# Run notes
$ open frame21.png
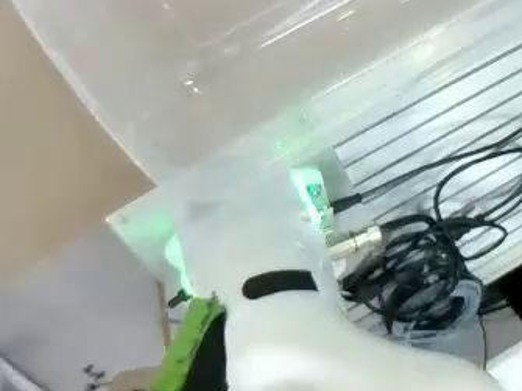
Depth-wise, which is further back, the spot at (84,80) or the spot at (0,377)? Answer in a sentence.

Of the pair the spot at (84,80) and the spot at (0,377), the one farther out is the spot at (0,377).

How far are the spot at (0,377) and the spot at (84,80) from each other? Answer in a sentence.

The actual distance between the spot at (0,377) and the spot at (84,80) is close to 5.8 feet.

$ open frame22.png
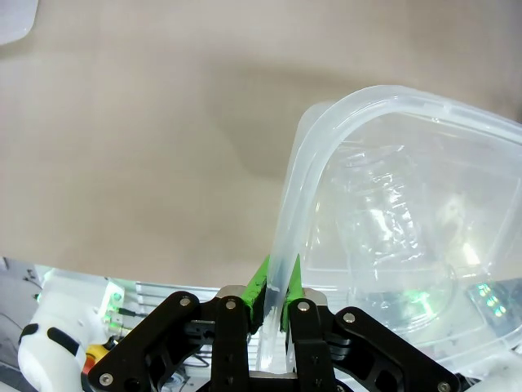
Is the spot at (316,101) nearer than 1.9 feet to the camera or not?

yes

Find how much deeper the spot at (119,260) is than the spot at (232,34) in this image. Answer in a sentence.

How much farther the spot at (119,260) is than the spot at (232,34) from the camera: 0.3 feet.

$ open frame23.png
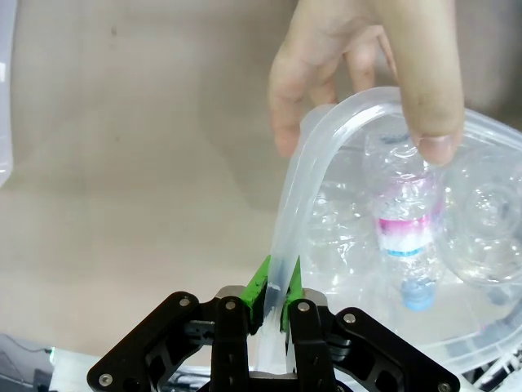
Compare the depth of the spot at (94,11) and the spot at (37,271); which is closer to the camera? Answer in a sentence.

Of the spot at (94,11) and the spot at (37,271), nearest the camera position is the spot at (94,11).

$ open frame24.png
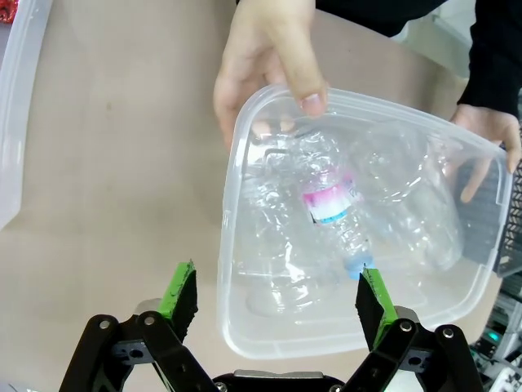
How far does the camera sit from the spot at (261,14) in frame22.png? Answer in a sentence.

The depth of the spot at (261,14) in frame22.png is 0.8 feet.

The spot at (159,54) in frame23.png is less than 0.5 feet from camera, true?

no

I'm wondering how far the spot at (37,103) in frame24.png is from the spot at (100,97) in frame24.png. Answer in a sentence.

The segment joining the spot at (100,97) in frame24.png and the spot at (37,103) in frame24.png has a length of 0.3 feet.

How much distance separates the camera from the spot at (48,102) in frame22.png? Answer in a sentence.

The spot at (48,102) in frame22.png lies at roughly 0.8 feet from the camera.

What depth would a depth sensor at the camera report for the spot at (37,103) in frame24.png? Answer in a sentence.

The distance between the lens and the spot at (37,103) in frame24.png is 0.8 feet.

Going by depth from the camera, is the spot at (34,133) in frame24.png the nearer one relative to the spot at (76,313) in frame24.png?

yes

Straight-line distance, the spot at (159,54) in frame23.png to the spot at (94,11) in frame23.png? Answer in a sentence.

distance from the spot at (159,54) in frame23.png to the spot at (94,11) in frame23.png is roughly 0.2 feet

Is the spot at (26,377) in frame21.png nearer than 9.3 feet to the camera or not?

yes

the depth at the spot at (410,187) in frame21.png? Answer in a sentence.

The depth of the spot at (410,187) in frame21.png is 2.1 feet.

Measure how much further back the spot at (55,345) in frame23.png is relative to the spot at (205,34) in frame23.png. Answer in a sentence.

The spot at (55,345) in frame23.png sits deeper in the scene than the spot at (205,34) in frame23.png, by 0.5 feet.

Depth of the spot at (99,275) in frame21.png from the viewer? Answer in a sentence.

Seen from the camera, the spot at (99,275) in frame21.png lies at a depth of 5.2 feet.

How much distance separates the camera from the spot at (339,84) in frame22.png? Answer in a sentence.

The spot at (339,84) in frame22.png sits 0.9 feet from the camera.

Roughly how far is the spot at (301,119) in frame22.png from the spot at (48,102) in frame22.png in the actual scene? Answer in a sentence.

As the crow flies, the spot at (301,119) in frame22.png to the spot at (48,102) in frame22.png is 0.9 feet.

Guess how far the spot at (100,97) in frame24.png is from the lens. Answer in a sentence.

The depth of the spot at (100,97) in frame24.png is 0.9 feet.

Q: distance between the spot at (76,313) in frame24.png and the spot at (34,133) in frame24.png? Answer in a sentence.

The distance from the spot at (76,313) in frame24.png to the spot at (34,133) in frame24.png is 0.7 feet.

